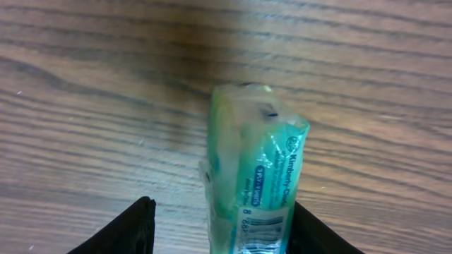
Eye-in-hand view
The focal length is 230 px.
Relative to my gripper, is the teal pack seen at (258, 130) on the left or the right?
right

